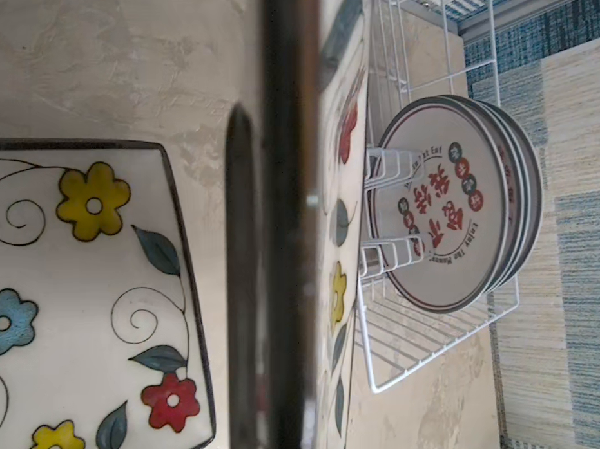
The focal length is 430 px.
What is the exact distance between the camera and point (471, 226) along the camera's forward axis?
0.416 metres

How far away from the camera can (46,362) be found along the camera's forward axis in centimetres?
23.2

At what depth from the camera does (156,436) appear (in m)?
0.272

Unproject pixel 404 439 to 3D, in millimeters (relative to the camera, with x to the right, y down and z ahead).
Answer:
(136, 268, 557)

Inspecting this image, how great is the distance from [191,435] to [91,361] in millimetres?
89

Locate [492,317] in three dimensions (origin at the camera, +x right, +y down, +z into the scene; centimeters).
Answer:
(34.4, 16.1, 79.8)

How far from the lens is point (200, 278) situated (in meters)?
0.354

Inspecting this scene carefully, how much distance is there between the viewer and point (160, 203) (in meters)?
0.298

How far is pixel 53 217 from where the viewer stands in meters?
0.245

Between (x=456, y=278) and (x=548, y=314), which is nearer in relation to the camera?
(x=456, y=278)

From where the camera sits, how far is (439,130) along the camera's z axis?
1.453ft

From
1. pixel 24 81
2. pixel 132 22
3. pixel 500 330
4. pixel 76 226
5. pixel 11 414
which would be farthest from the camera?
pixel 500 330

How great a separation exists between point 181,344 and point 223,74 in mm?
230

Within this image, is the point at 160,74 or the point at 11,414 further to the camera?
the point at 160,74

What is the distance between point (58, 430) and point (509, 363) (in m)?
0.818

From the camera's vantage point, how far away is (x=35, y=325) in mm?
230

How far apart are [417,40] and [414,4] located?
0.159 feet

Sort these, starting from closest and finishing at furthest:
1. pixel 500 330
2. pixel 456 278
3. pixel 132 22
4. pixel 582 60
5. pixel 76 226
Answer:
pixel 76 226 < pixel 132 22 < pixel 456 278 < pixel 582 60 < pixel 500 330

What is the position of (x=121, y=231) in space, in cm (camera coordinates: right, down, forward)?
(-11.7, 0.5, 27.4)

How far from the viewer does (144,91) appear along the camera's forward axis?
0.339 metres

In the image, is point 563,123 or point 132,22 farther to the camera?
point 563,123

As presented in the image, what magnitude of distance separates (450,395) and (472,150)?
0.403 meters

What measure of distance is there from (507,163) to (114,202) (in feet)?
1.059
